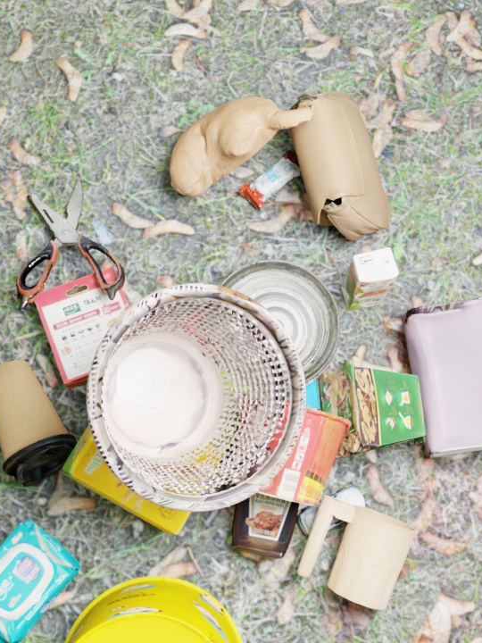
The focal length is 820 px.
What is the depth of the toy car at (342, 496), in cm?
105.7
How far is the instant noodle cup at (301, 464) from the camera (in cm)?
98.1
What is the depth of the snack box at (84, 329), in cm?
108.1
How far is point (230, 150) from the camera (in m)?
1.058
